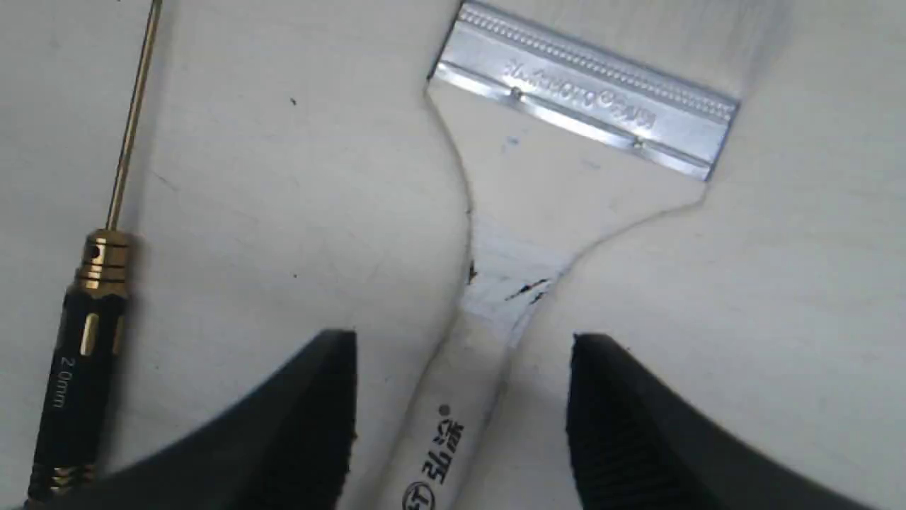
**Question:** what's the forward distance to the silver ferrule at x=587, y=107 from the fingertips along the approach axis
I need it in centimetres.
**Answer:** 10.0

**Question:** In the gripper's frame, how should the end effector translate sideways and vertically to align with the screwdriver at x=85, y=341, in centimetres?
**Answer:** left: 11.1, down: 2.8

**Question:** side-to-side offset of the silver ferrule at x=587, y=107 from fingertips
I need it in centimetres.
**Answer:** right: 3.9

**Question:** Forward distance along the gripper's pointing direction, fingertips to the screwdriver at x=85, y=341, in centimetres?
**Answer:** 6.0

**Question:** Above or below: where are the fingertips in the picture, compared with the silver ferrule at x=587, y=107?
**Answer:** below

